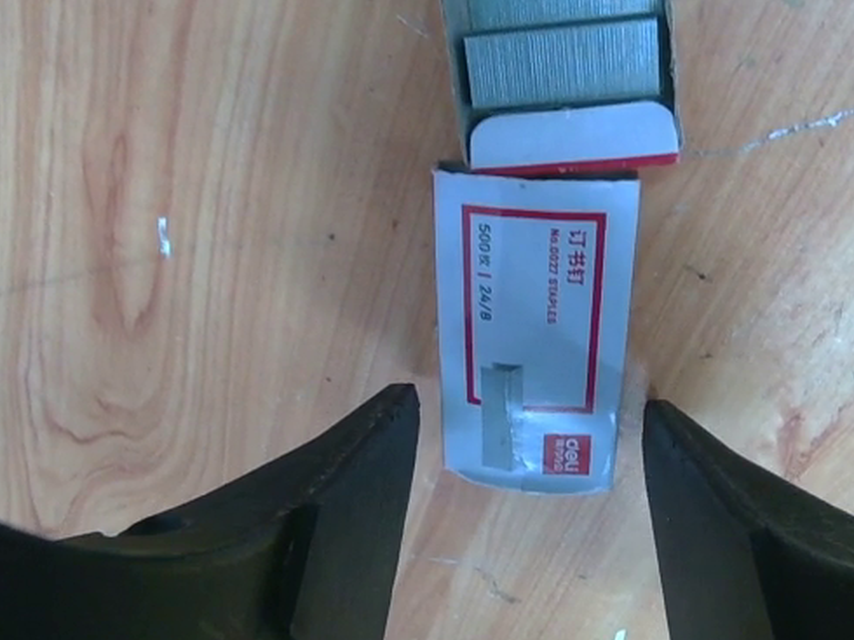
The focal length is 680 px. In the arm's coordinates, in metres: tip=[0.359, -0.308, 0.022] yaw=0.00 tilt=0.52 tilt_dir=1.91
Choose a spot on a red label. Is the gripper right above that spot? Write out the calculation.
Red label: at (563, 452)
Where the gripper would land: (526, 404)
Offset right in the picture ≈ 0.009 m
Offset up in the picture ≈ -0.007 m
Picture right, in the arm's axes = (cos(yaw), sin(yaw)) = (cos(0.00), sin(0.00)) = (1.000, 0.000)
Picture up, in the arm's axes = (-sin(yaw), cos(yaw)) = (0.000, 1.000)
Move = offset right × picture right + offset up × picture up = 0.009 × (1.000, 0.000) + (-0.007) × (0.000, 1.000) = (0.009, -0.007) m
New position = tip + move = (0.359, -0.308) + (0.009, -0.007) = (0.368, -0.315) m
Length of the move = √(0.009² + (-0.007)²) = 0.011 m
Lined up (within 0.02 m)? 0.011 < 0.02, so yes
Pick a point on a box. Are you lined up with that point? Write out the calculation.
Box: at (537, 253)
Where the gripper would land: (526, 404)
Offset right in the picture ≈ 0.004 m
Offset up in the picture ≈ 0.037 m
Picture right, in the arm's axes = (cos(yaw), sin(yaw)) = (cos(0.00), sin(0.00)) = (1.000, 0.000)
Picture up, in the arm's axes = (-sin(yaw), cos(yaw)) = (0.000, 1.000)
Move = offset right × picture right + offset up × picture up = 0.004 × (1.000, 0.000) + 0.037 × (0.000, 1.000) = (0.004, 0.037) m
New position = tip + move = (0.359, -0.308) + (0.004, 0.037) = (0.363, -0.271) m
Length of the move = √(0.004² + 0.037²) = 0.037 m
Lined up (within 0.02 m)? 0.037 ≥ 0.02, so no
